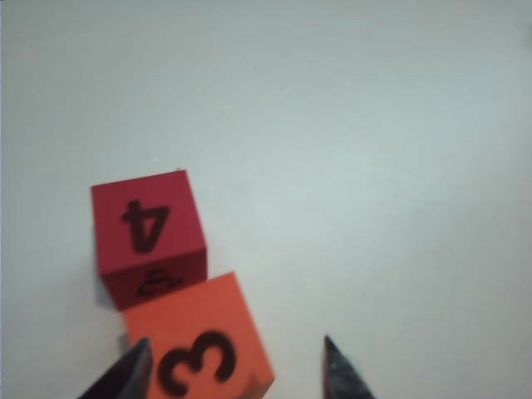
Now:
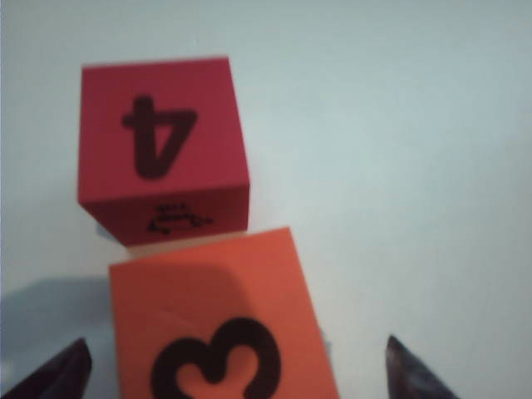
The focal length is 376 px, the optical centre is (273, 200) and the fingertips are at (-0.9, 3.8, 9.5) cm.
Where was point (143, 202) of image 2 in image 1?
[139, 269]
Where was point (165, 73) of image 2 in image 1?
[146, 185]
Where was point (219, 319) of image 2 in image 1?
[195, 333]
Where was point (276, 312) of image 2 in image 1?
[229, 324]
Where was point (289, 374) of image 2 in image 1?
[241, 360]
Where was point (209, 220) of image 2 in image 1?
[181, 279]
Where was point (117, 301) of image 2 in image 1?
[132, 331]
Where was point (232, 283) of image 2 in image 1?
[201, 310]
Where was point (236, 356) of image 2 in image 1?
[207, 355]
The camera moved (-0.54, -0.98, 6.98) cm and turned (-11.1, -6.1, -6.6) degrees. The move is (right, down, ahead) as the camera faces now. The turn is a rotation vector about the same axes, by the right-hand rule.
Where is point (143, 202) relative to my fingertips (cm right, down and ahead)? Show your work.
Same point in image 1: (139, 269)
Lens distortion: small
Corrected for the turn = (139, 269) rotated by (11.1, 6.1, 6.6) degrees = (181, 182)
Disparity in x = 181 - 143 = 38 px
Pixels from centre = 181 - 273 = -92 px
Depth = (focal length × move right - pixels from centre × move ahead) / disparity = (376 × (-0.54) - (-92) × 6.98) / 38 = (-203.04 - (-642.16)) / 38 = 439.12 / 38 = 11.6 cm
Right of the camera = (x - centre x) × depth / focal length = (143 - 273) × 11.6 / 376 = -4.0 cm
Down from the camera = (y - centre y) × depth / focal length = (202 - 200) × 11.6 / 376 = 0.1 cm
Offset = (right, down, depth) - fingertips = (-4.0, 0.1, 11.6) - (-0.9, 3.8, 9.5) = (-3.1, -3.7, 2.1) cm
If I closed now, would that point be between the fingertips? no
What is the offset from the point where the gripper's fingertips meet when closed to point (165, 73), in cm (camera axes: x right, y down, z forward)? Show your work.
Same point in image 1: (146, 185)
Lens distortion: small
Corrected for the turn = (146, 185) rotated by (11.1, 6.1, 6.6) degrees = (193, 100)
Disparity in x = 193 - 165 = 28 px
Pixels from centre = 193 - 273 = -80 px
Depth = (focal length × move right - pixels from centre × move ahead) / disparity = (376 × (-0.54) - (-80) × 6.98) / 28 = (-203.04 - (-558.4)) / 28 = 355.36 / 28 = 12.7 cm
Right of the camera = (x - centre x) × depth / focal length = (165 - 273) × 12.7 / 376 = -3.6 cm
Down from the camera = (y - centre y) × depth / focal length = (73 - 200) × 12.7 / 376 = -4.3 cm
Offset = (right, down, depth) - fingertips = (-3.6, -4.3, 12.7) - (-0.9, 3.8, 9.5) = (-2.7, -8.1, 3.2) cm
If I closed now, would that point be between the fingertips? no
